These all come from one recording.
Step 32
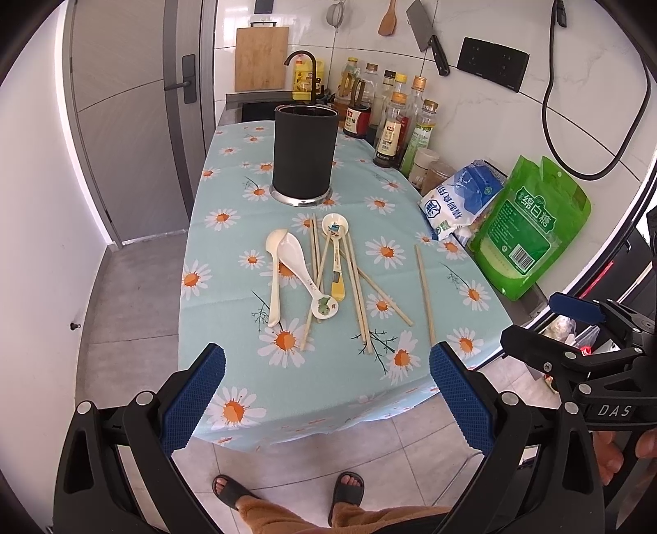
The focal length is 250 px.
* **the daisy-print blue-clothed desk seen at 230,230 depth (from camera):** 14.9 inches
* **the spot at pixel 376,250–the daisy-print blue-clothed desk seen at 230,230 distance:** 9.2 inches
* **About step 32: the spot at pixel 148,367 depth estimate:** 38.1 inches
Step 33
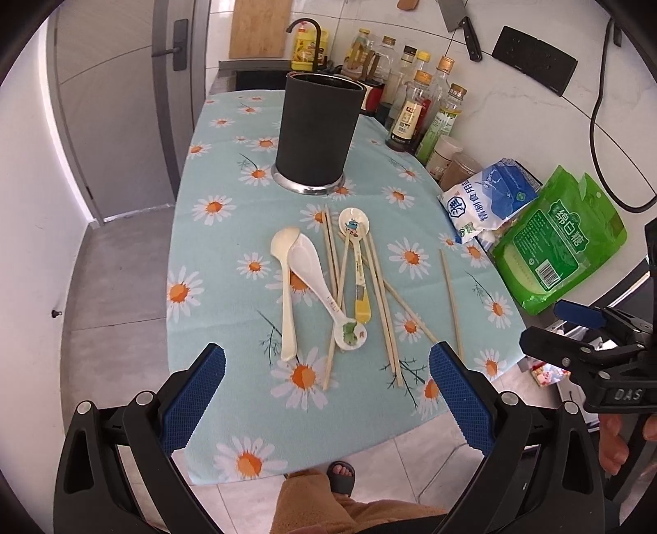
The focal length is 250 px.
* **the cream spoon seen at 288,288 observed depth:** 10.1 inches
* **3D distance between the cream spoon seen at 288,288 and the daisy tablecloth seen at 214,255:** 3.9 inches
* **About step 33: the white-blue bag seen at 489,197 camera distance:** 14.1 inches
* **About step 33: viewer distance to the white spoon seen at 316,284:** 10.5 inches
